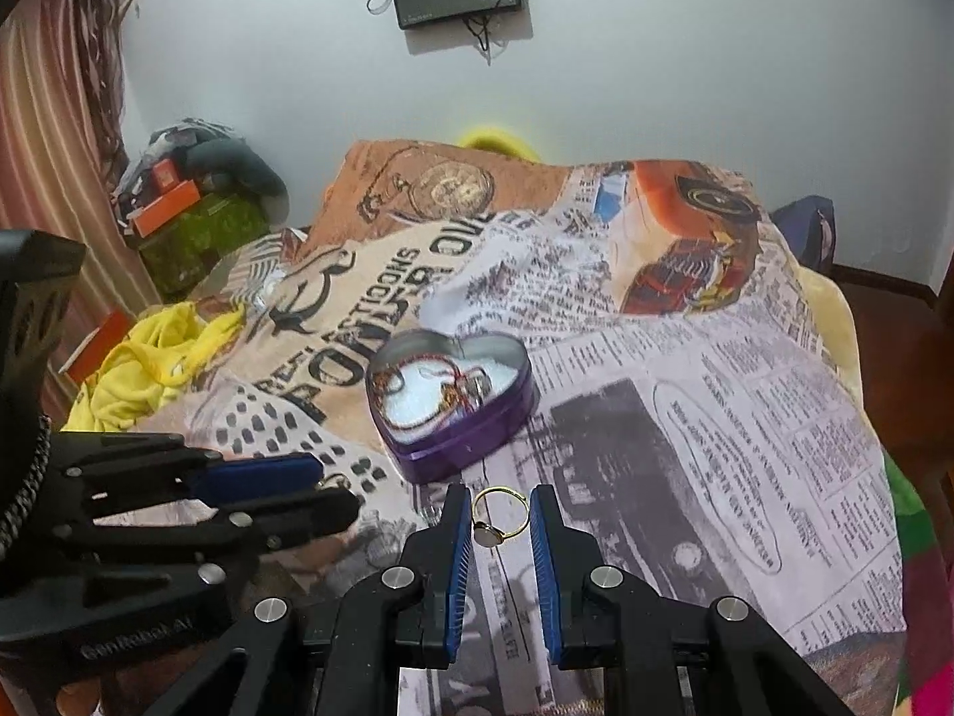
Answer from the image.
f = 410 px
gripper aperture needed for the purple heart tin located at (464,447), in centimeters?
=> 9.3 centimeters
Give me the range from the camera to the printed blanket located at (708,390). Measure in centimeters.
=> 22.9 centimeters
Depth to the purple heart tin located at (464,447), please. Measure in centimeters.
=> 21.7 centimeters
